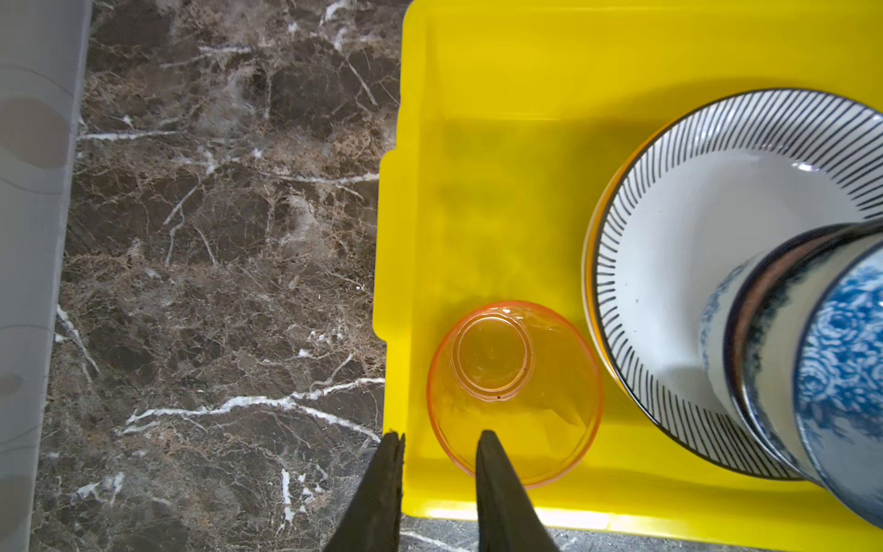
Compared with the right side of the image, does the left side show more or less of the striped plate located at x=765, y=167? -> less
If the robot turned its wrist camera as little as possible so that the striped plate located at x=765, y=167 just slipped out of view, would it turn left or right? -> left
